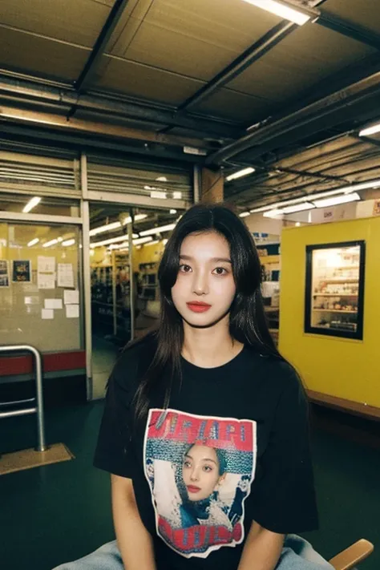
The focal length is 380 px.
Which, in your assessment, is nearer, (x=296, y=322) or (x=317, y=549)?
(x=317, y=549)

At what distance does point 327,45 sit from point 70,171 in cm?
316

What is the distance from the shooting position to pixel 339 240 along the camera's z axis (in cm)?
429

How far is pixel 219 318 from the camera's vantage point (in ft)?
3.56

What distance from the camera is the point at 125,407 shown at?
112cm

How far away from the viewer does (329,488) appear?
2.84 m

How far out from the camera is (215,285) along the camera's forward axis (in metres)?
1.07

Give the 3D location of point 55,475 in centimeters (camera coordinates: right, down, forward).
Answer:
(-107, 152, 301)

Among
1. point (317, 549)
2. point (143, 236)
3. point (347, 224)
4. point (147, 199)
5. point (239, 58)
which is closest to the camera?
point (317, 549)

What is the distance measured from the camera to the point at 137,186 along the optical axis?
5.20 meters

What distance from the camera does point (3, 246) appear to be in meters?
4.42

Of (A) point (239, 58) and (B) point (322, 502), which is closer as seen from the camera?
(B) point (322, 502)

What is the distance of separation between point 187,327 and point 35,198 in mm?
4086

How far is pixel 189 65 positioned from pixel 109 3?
38.6 inches

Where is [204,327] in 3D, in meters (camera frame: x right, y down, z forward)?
(0.04, 0.12, 1.09)

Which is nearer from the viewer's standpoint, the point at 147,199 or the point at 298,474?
the point at 298,474

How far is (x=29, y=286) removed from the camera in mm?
4559

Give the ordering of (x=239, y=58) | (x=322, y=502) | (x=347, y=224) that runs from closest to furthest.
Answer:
(x=322, y=502), (x=239, y=58), (x=347, y=224)

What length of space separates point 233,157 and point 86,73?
222 cm

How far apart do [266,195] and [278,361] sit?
8258mm

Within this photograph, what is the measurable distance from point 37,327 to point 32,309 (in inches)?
8.8

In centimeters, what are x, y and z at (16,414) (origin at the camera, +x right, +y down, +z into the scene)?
(-150, 112, 326)

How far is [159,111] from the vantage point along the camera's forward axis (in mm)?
4270
